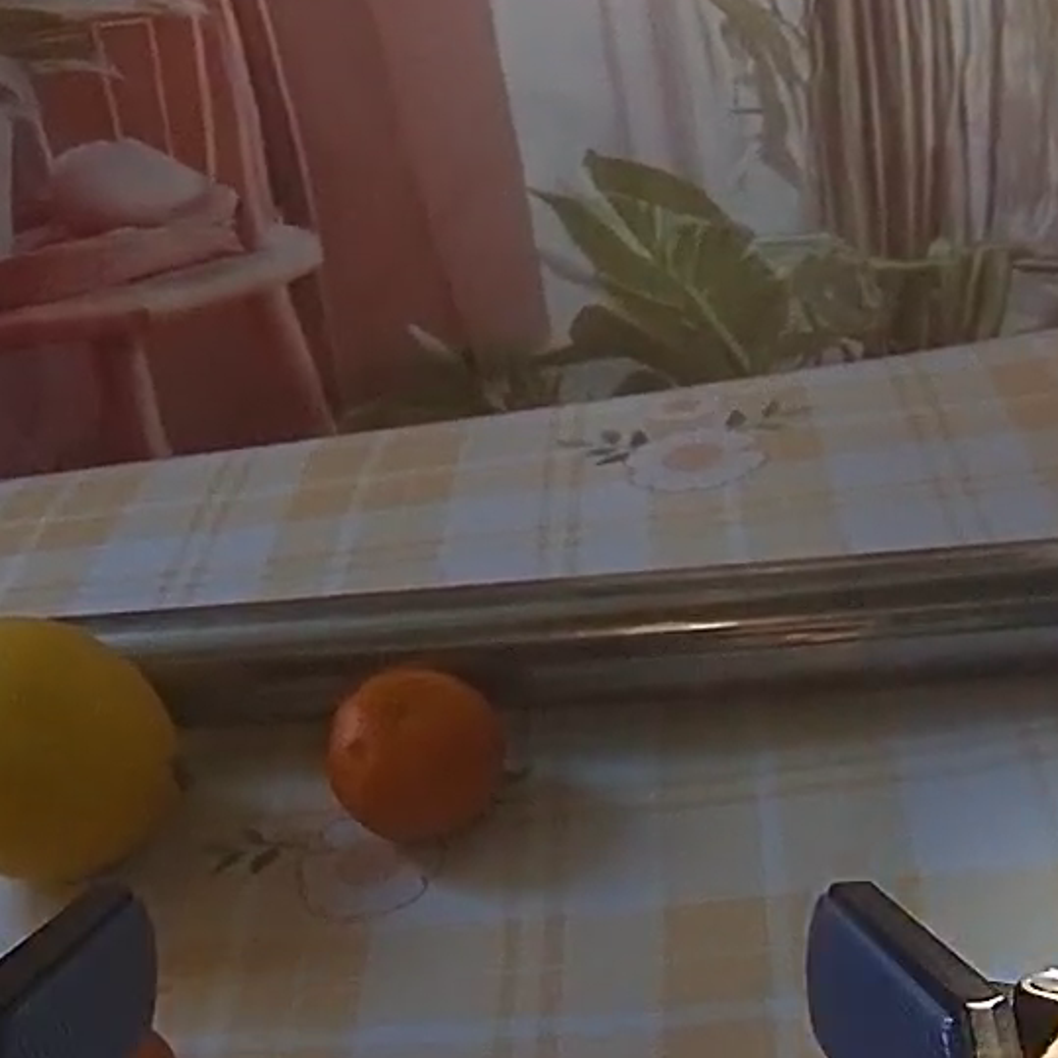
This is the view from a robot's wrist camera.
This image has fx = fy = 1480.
After turning this image a quarter turn counterclockwise, is the orange at [413, 756] below or above the lemon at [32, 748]?
Answer: above
Of the two ends of the x-interval covering the orange at [413, 756] and the lemon, which, left or right, is set by the lemon?
Answer: left
